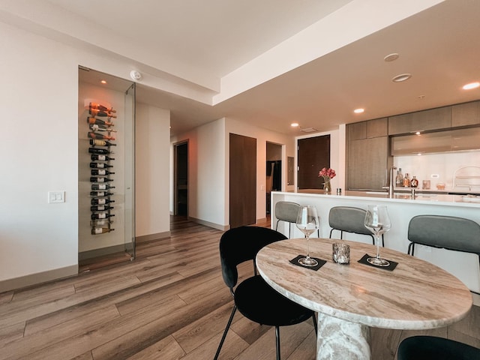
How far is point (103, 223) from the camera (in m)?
3.123
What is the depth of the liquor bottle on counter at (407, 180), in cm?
332.2
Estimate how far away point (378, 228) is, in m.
1.164
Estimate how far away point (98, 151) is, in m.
3.066
